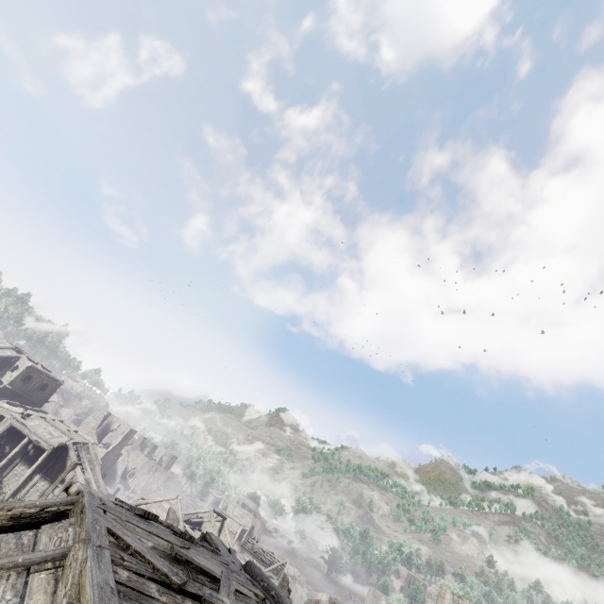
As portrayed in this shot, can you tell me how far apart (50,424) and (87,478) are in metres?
7.64

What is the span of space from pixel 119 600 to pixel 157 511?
3600cm

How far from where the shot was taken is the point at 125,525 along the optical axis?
21.5ft

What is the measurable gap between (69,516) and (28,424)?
30611 millimetres

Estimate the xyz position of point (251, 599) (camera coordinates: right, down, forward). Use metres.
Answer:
(-1.18, 6.97, 7.07)

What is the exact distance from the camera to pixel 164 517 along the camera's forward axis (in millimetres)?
32062

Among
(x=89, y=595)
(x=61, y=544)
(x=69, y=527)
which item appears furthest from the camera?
(x=69, y=527)

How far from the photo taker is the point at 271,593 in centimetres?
948

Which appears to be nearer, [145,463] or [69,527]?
[69,527]

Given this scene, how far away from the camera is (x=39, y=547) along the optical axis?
4980 millimetres

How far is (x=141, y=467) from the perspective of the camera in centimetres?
7831

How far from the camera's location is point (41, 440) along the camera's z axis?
28.0m

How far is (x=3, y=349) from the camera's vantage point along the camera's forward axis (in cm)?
3681

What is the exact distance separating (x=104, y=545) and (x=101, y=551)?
217mm

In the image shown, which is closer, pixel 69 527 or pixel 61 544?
pixel 61 544

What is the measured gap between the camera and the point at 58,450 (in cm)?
2970

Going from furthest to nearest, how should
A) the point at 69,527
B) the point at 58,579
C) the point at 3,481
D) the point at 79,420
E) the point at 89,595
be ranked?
1. the point at 79,420
2. the point at 3,481
3. the point at 69,527
4. the point at 58,579
5. the point at 89,595

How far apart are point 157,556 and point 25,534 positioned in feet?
7.54

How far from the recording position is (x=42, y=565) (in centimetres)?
457

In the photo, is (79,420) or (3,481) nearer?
(3,481)

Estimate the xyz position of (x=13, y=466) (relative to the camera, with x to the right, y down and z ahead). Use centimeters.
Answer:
(-2694, 1539, 2822)

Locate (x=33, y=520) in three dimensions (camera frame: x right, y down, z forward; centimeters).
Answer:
(-561, 456, 631)

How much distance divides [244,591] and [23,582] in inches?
193
